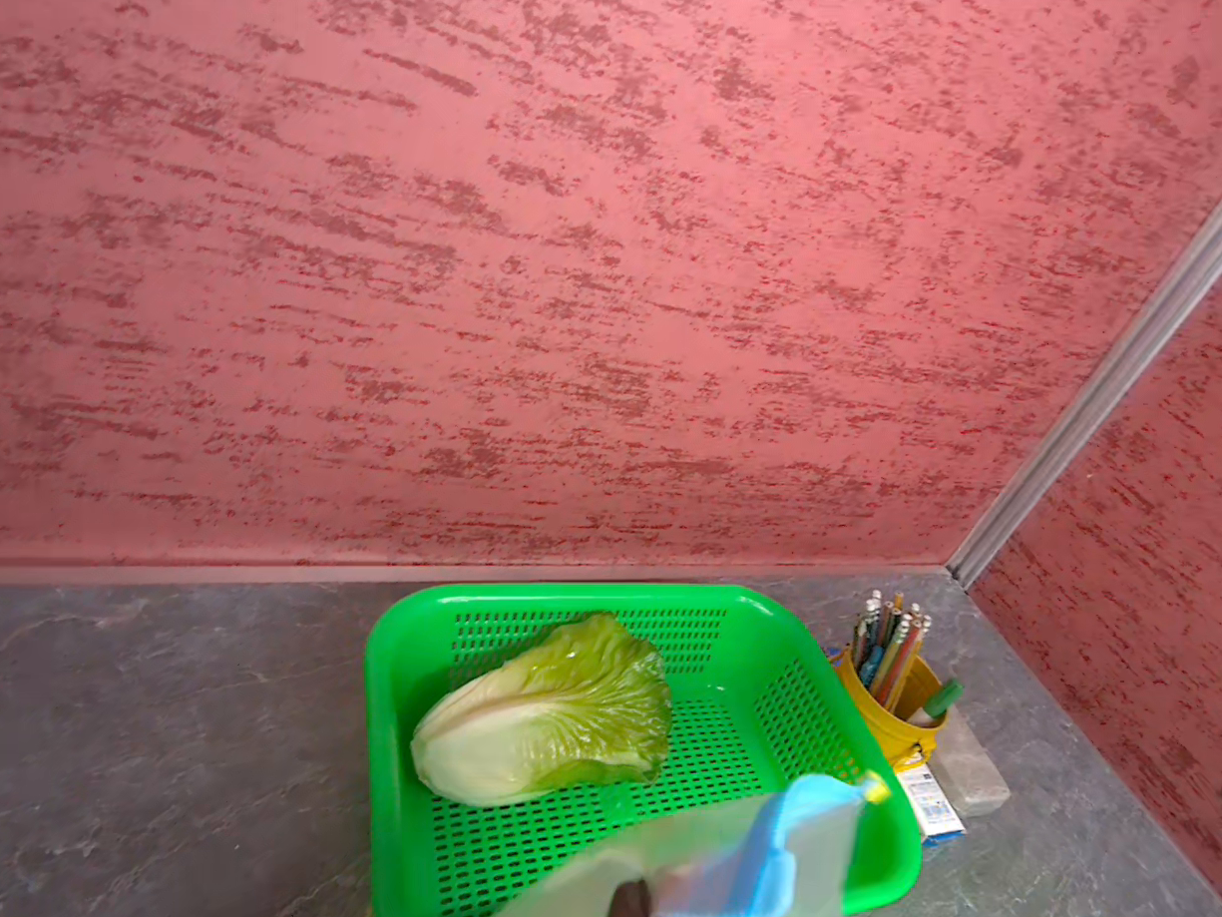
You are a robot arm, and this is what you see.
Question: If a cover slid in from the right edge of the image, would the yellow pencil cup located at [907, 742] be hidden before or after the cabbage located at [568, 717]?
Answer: before

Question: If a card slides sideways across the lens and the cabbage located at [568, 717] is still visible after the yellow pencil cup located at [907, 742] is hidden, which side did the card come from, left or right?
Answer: right

